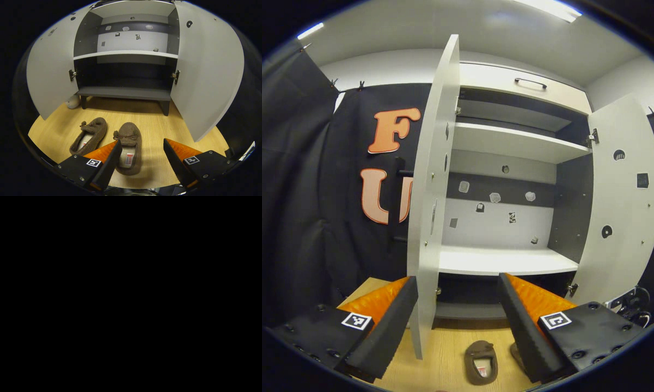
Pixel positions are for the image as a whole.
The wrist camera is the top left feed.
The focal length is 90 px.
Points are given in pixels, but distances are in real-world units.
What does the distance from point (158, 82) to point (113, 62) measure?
0.350 m

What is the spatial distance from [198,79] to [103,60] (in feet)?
1.995

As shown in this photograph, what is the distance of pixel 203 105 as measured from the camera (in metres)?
0.143

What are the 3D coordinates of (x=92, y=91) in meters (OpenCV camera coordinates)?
(-0.186, -0.037, 0.393)

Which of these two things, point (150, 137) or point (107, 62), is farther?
point (107, 62)

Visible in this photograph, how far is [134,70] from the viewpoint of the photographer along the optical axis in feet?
1.942

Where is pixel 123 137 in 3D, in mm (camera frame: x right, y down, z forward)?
(-24, 139, 245)

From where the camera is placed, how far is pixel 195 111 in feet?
0.565

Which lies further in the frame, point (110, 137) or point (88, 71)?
point (88, 71)

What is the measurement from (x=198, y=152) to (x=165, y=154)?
0.216 metres

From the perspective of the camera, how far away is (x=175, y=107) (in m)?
0.476

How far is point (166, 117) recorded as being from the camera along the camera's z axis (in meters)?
0.407

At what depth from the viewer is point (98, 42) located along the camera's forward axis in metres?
0.485

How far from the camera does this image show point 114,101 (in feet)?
1.780

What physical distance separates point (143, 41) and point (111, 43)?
0.717ft

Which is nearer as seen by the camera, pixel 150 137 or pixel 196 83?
pixel 196 83

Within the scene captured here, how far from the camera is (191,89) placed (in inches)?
7.75
